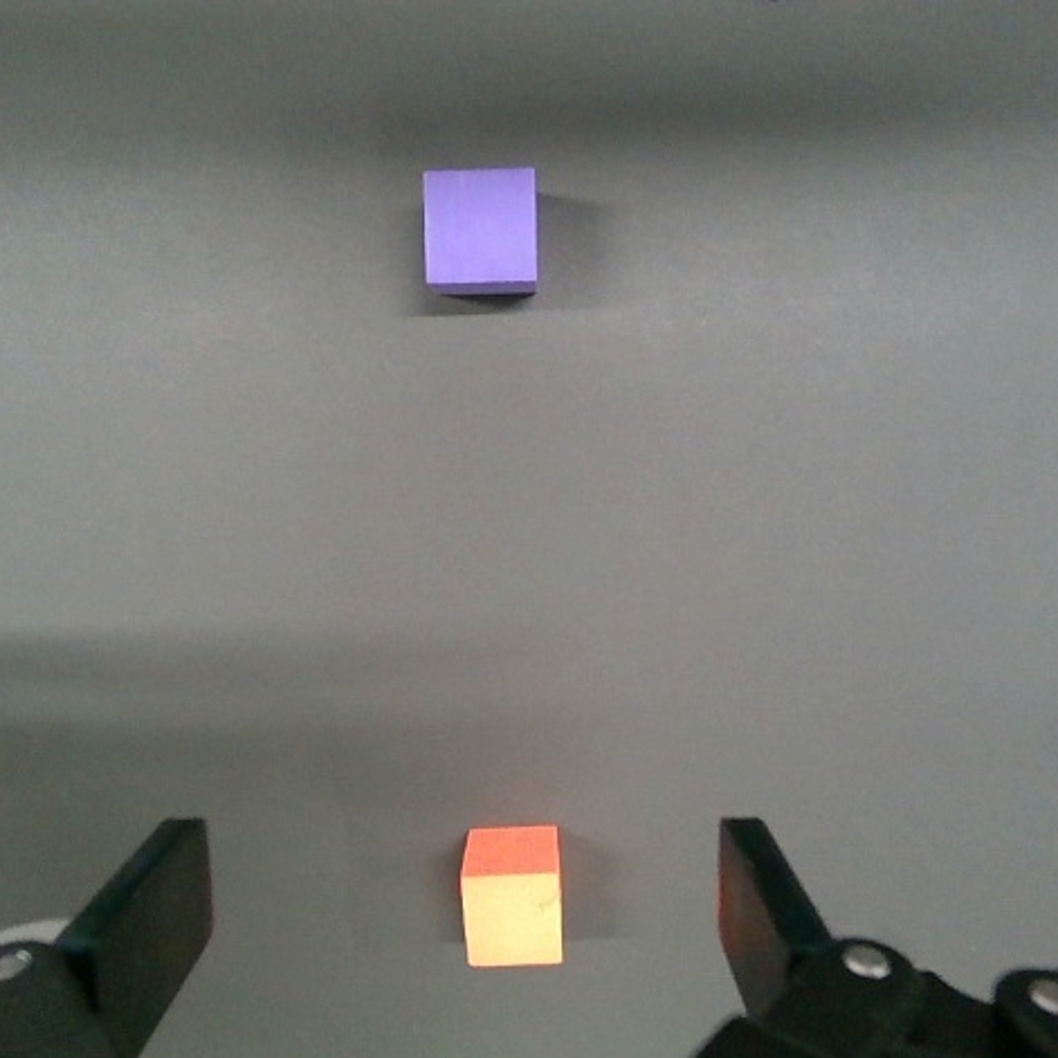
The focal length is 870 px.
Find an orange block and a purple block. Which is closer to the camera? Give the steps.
Orange block: at (511, 895), depth ≈ 54.4 cm
Purple block: at (481, 227), depth ≈ 47.8 cm
Compare the depths: 47.8 < 54.4
Closer: purple block
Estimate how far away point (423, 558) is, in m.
0.566
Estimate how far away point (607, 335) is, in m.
0.537
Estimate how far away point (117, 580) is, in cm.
57.9
